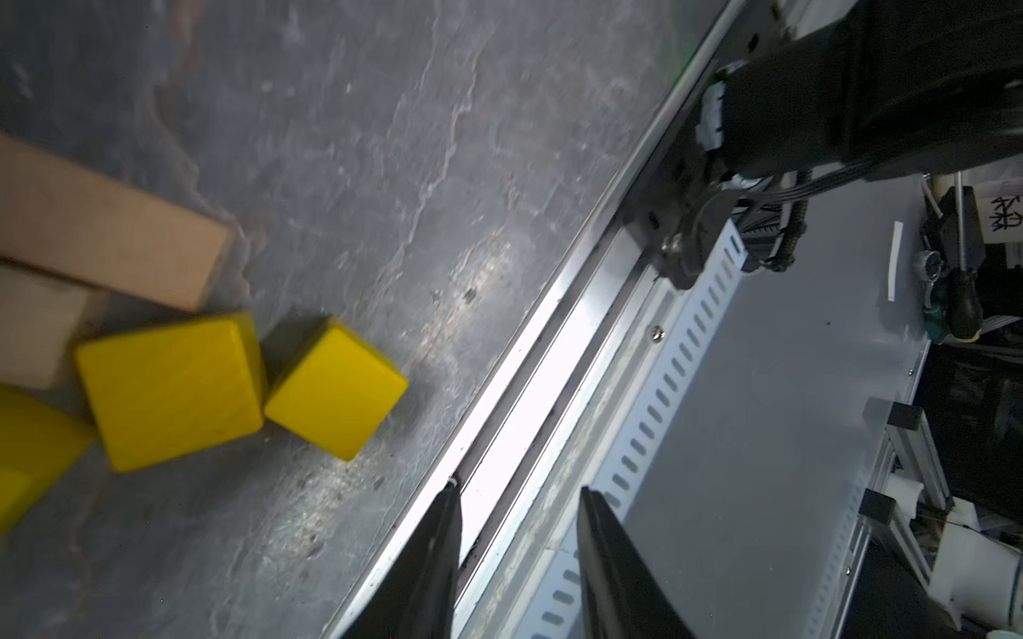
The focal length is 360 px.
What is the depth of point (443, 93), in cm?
14.3
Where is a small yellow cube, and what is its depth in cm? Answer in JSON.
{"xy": [339, 389], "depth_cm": 10.6}
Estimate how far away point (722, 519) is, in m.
0.269
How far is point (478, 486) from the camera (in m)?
0.166
